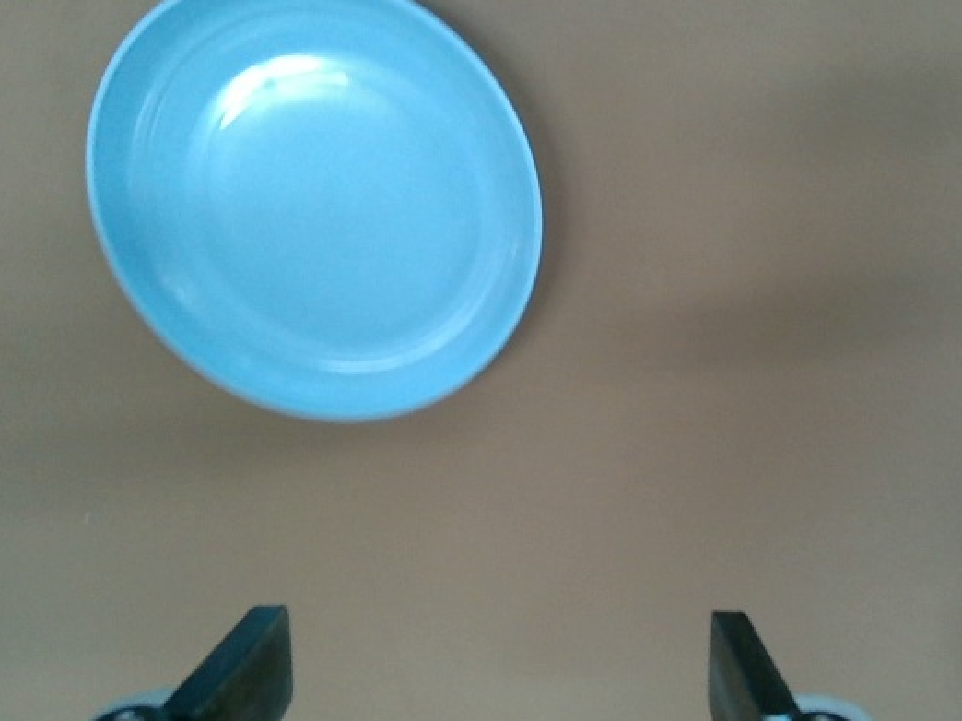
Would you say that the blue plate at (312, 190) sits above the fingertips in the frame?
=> yes
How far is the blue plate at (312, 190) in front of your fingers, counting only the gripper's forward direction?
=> 17.6 cm
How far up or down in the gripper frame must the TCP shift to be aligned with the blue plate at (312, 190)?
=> 12.1 cm up
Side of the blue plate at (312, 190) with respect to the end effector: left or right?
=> left
